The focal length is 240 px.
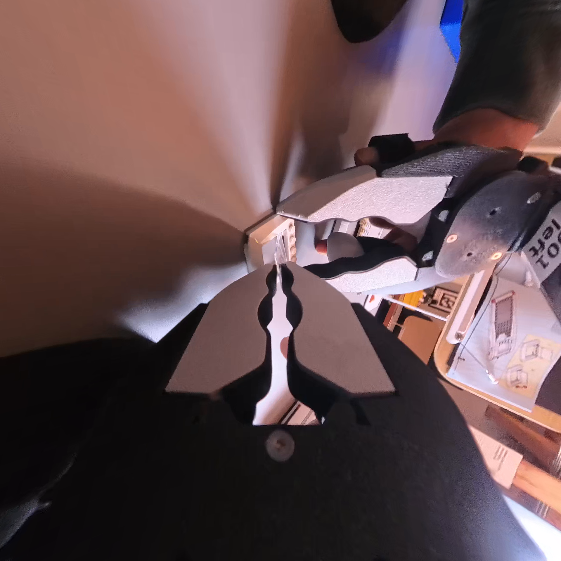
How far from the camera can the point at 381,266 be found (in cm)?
15.9

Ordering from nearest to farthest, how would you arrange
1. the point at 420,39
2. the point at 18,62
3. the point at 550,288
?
1. the point at 18,62
2. the point at 550,288
3. the point at 420,39

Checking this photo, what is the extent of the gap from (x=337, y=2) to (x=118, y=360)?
0.184 m

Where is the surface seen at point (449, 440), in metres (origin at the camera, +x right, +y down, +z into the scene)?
(0.039, 0.037, 0.054)

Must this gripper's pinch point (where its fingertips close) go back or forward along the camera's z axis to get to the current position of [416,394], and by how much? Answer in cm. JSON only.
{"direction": "back", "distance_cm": 8.1}

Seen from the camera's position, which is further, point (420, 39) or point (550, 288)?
point (420, 39)

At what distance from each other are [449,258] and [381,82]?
0.494 ft

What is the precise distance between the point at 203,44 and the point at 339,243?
0.145 m

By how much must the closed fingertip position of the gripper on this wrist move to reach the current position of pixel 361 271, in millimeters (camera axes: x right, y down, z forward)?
(56, 2, 16)

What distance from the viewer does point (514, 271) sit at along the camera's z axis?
37.8 cm

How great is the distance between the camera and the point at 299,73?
0.378ft

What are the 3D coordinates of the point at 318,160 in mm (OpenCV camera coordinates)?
(25, -79, 156)

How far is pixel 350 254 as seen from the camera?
18.0 cm

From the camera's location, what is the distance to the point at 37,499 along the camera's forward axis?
6.5 cm

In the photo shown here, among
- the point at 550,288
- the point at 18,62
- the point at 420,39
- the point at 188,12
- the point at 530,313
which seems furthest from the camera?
the point at 530,313

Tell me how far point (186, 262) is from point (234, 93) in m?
0.069

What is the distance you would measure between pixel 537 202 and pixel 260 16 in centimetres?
16.7

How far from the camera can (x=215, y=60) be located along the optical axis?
8.2 cm

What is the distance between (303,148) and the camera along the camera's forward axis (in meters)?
0.138

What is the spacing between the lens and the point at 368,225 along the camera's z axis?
273 mm

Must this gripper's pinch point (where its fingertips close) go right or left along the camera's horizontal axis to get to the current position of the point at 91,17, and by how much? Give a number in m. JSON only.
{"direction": "left", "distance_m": 0.044}

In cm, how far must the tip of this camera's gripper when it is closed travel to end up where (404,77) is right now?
23.4

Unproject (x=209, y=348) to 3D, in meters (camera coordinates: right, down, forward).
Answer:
(-0.023, 0.022, 0.076)

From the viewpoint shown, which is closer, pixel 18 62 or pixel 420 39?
pixel 18 62

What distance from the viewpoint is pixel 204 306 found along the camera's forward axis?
94 mm

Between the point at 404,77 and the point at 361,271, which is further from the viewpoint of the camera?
the point at 404,77
